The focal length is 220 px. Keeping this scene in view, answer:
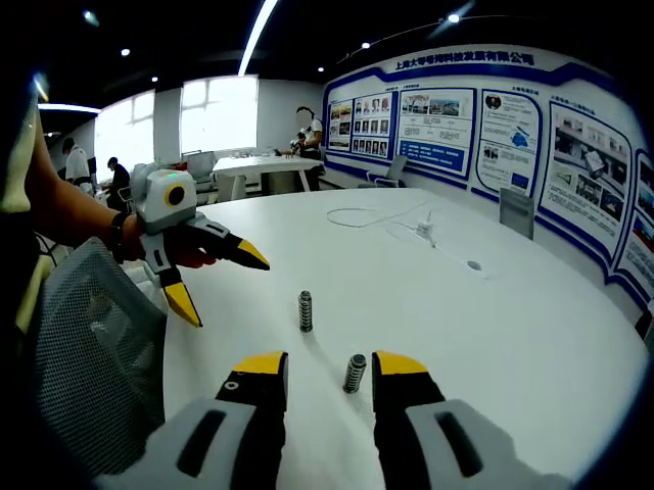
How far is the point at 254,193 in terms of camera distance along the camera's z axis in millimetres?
3660

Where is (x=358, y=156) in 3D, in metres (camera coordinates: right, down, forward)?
(0.478, -1.678, 3.473)

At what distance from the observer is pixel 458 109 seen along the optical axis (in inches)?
64.57

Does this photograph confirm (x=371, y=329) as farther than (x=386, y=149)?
No

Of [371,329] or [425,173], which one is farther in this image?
[425,173]

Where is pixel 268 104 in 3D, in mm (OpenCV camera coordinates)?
(-1299, -3092, 3581)

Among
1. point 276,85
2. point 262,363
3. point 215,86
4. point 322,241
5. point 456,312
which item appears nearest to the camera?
point 262,363

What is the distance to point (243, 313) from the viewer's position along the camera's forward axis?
274mm

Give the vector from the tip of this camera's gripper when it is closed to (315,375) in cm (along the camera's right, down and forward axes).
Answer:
(-2.0, 6.8, 7.8)

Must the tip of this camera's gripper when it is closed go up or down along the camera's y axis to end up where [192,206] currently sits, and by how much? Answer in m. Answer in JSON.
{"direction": "up", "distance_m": 0.116}

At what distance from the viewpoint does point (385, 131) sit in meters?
2.734

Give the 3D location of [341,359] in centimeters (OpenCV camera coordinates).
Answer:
(1.3, 12.1, 22.3)

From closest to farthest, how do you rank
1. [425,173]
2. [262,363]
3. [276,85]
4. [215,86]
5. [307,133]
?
1. [262,363]
2. [425,173]
3. [307,133]
4. [215,86]
5. [276,85]

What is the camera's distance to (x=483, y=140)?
5.010ft

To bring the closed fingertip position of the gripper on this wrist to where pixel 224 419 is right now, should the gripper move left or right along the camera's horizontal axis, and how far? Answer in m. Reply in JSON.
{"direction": "left", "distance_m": 0.038}

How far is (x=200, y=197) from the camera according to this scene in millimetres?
2162

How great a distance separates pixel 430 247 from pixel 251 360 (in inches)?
19.43

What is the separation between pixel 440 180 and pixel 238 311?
2.548 m

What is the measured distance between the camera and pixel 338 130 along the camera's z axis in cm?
380.3

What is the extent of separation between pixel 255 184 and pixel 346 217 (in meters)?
4.127

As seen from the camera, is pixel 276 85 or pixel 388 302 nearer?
pixel 388 302

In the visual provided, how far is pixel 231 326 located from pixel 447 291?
348 mm

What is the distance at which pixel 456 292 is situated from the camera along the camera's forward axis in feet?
1.102

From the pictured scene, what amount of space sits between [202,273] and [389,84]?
337.0 centimetres

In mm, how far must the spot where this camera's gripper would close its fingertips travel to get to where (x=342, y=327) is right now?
147

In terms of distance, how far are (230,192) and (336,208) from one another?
2.233m

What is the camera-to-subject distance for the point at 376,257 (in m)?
0.430
